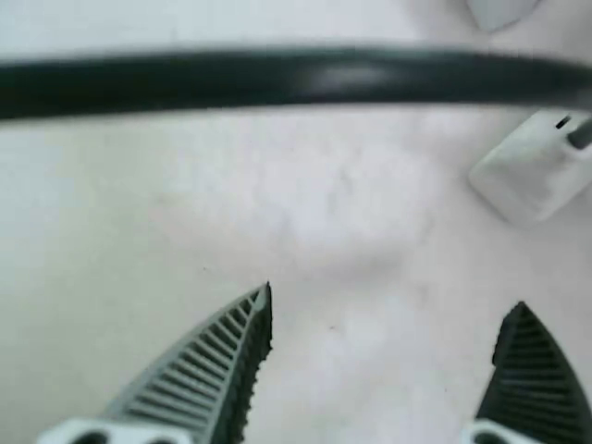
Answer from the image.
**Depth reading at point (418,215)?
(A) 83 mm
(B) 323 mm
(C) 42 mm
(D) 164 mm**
(D)

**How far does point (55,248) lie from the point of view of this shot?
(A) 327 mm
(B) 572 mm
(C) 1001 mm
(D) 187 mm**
(D)

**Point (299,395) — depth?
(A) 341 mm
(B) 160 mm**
(B)

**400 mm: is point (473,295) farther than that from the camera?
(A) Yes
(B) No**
(B)

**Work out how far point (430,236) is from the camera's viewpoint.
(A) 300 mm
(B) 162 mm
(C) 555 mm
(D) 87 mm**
(B)

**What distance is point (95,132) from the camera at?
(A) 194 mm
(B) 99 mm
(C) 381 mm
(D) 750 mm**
(A)

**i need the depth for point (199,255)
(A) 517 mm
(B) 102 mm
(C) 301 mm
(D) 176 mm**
(D)

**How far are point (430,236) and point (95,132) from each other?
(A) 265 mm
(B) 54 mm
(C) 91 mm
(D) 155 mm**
(D)

